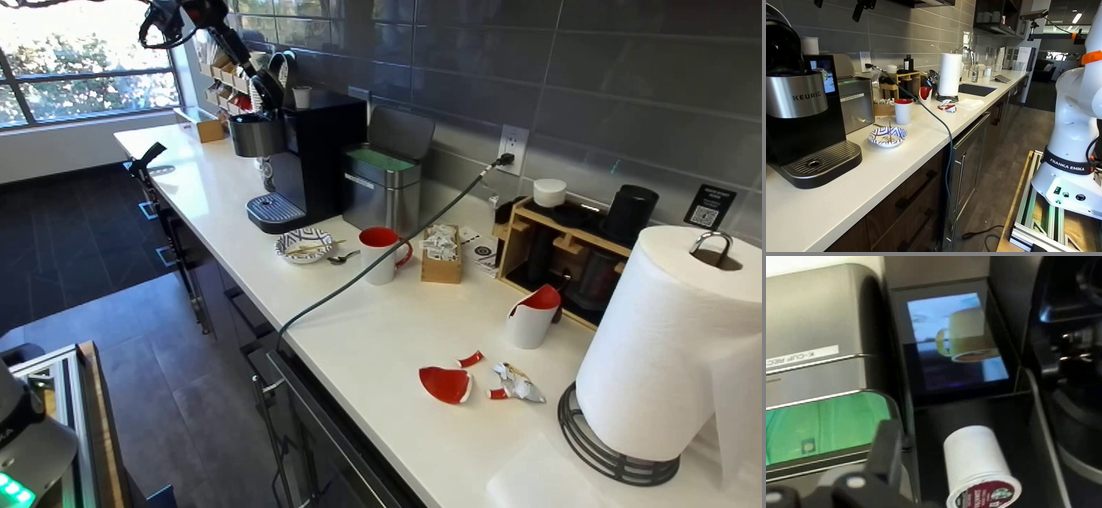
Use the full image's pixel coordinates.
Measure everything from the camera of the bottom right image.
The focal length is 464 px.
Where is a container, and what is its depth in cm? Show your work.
Location: (977, 458)
Edge pixels: (946, 472), (1009, 469)
Size in the image = √((1009 − 946)² + (472 − 469)²) = 63 px
True size ≈ 4.1 cm
Depth = focal length × true size ÷ size in the image = 464 × 4.1 ÷ 63 = 30.2 cm
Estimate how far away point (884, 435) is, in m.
0.141
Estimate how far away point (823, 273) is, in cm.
56.1
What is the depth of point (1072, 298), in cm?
29.8
